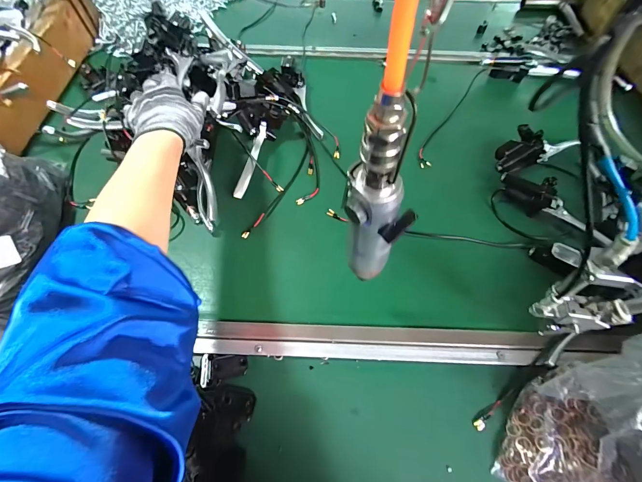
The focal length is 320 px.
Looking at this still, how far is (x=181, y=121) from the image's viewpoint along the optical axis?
0.385 m

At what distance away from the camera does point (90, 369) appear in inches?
6.96

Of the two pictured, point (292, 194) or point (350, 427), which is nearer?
point (350, 427)

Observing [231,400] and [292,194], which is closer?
[231,400]

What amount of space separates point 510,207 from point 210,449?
1.861ft

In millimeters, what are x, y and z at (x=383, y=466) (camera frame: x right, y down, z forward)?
(69, 249, 355)

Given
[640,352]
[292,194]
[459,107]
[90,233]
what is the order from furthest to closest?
[459,107], [292,194], [640,352], [90,233]

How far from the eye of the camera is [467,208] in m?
0.532

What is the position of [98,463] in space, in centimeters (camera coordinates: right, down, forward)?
(-10.7, 10.7, 15.5)

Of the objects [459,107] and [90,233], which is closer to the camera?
[90,233]

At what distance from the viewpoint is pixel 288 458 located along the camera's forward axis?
14.06 inches

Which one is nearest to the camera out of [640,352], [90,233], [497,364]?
[90,233]

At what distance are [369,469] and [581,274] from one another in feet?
0.948

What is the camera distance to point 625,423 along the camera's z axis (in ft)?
1.046

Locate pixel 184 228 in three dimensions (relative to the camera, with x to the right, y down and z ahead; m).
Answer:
(-0.210, -0.020, 0.493)

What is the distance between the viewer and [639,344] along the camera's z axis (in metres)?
0.324

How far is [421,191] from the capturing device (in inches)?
21.97

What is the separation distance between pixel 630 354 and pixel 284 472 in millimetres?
385

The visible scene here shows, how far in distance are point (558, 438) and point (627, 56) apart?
2.632 feet

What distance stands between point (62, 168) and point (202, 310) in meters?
0.367

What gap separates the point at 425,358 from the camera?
404mm

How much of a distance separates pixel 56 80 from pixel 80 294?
0.648 meters

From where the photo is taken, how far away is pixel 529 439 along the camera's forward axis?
0.348m
